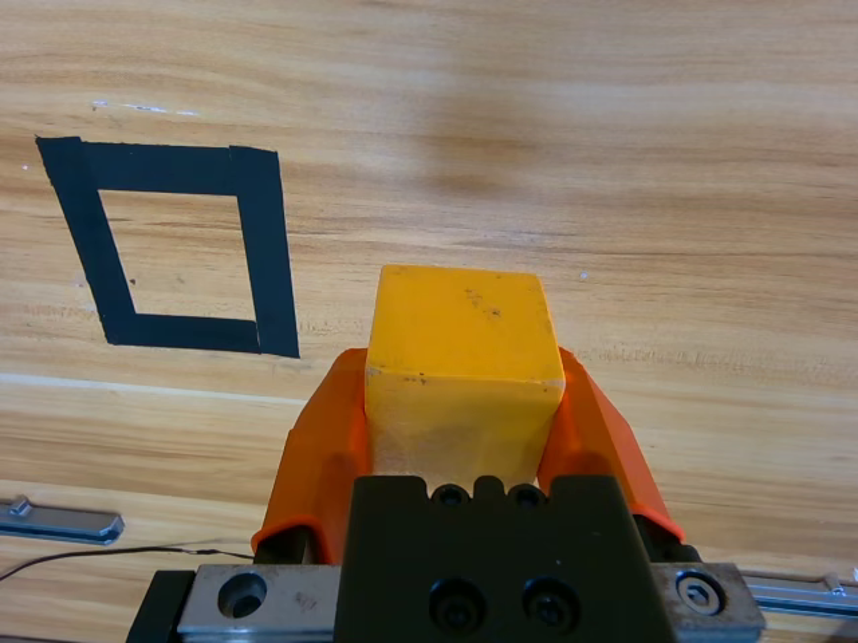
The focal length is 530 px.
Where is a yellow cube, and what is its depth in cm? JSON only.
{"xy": [465, 381], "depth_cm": 11.1}
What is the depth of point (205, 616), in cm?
7.2
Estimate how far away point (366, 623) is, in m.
0.06
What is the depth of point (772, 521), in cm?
30.2
